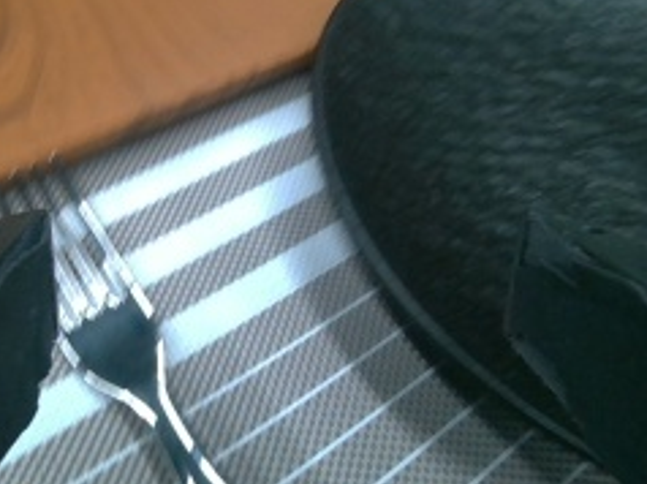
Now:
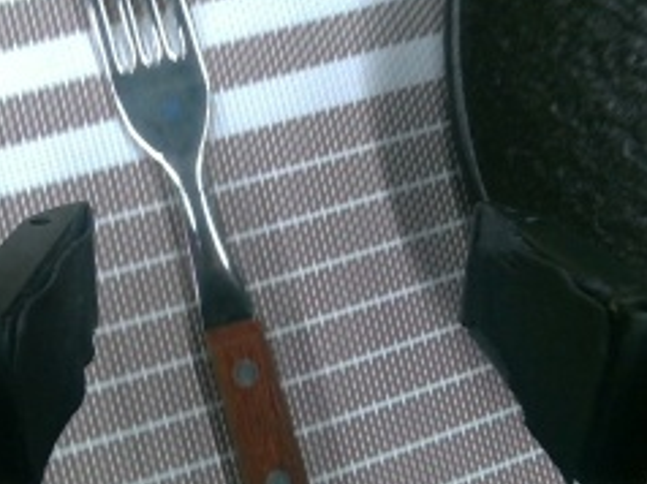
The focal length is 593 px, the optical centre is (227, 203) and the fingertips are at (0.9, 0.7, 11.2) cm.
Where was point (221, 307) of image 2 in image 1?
out of view
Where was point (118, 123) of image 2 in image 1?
[75, 378]
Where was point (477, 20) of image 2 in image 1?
[360, 190]
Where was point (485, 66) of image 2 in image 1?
[382, 224]
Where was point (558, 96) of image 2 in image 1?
[457, 232]
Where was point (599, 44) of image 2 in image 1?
[466, 187]
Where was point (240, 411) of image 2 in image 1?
out of view
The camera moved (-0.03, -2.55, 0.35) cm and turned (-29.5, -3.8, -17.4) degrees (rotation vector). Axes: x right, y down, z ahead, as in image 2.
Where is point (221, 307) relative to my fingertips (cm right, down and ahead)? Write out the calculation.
In image 1: out of view, so can't triangulate
Estimated depth ≈ 14.2 cm
Right of the camera = (x − centre x) × depth / focal length = (221 − 227) × 14.2 / 593 = -0.1 cm
Down from the camera = (y − centre y) × depth / focal length = (307 − 203) × 14.2 / 593 = 2.5 cm
Offset = (right, down, depth) − fingertips = (-0.1, 2.5, 14.2) − (0.9, 0.7, 11.2) = (-1.0, 1.8, 3.0) cm
Between the fingers? no
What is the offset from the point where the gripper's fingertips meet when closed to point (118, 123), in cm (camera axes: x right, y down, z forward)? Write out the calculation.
In image 1: (75, 378)
Lens distortion: small
Corrected for the turn = (75, 378) rotated by (29.5, 3.8, 17.4) degrees = (118, 22)
Disparity in y = 22 − 123 = -101 px
Pixels from centre = 22 − 203 = -181 px
Depth = (focal length × move down − pixels from centre × move ahead) / disparity = (593 × (-2.55) − (-181) × 0.35) / (-101) = (-1512.15 − (-63.35)) / (-101) = -1448.8 / (-101) = 14.3 cm
Right of the camera = (x − centre x) × depth / focal length = (118 − 227) × 14.3 / 593 = -2.6 cm
Down from the camera = (y − centre y) × depth / focal length = (123 − 203) × 14.3 / 593 = -1.9 cm
Offset = (right, down, depth) − fingertips = (-2.6, -1.9, 14.3) − (0.9, 0.7, 11.2) = (-3.5, -2.6, 3.1) cm
Between the fingers? no
